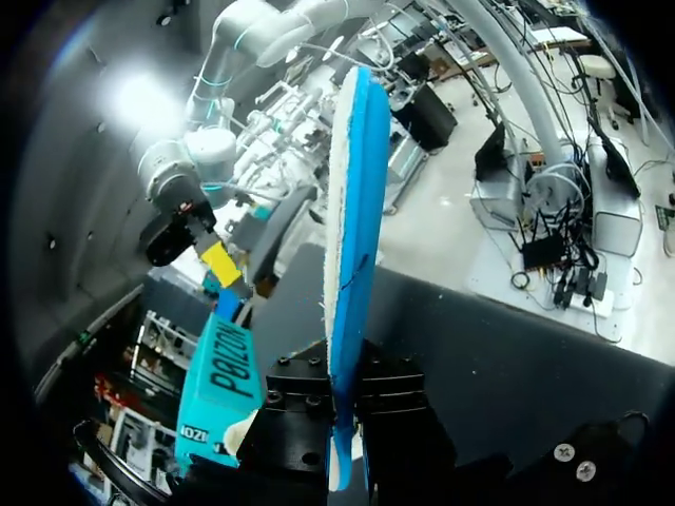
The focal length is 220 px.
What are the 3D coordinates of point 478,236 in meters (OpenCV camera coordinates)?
(0.726, -0.123, 1.039)

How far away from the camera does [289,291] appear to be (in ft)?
2.054

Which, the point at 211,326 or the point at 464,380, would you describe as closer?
the point at 464,380

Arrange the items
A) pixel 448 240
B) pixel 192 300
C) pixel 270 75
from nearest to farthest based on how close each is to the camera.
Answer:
pixel 448 240 < pixel 192 300 < pixel 270 75

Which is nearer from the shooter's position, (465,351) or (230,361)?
(465,351)

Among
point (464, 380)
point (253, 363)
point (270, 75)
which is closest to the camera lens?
point (464, 380)

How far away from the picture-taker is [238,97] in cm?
339.4

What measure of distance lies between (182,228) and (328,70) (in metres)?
5.783

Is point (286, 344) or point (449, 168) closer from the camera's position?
point (286, 344)

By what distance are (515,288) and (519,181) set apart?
1.403 feet

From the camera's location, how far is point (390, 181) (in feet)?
6.373

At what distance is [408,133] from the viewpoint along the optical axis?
1.792 metres

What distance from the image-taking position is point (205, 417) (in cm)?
29.4

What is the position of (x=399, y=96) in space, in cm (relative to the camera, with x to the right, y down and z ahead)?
(51.9, -151.4, 161.8)

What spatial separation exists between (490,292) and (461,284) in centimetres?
22.0

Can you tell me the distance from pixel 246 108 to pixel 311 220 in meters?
4.332

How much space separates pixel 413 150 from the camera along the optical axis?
181.2cm

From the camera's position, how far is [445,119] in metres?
1.658

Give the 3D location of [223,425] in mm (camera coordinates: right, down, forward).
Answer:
(-247, 342, 313)

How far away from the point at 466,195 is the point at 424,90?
1.146m

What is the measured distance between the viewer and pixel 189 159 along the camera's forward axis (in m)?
0.251

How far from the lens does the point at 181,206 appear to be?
0.181m

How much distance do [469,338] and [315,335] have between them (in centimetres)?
28.1
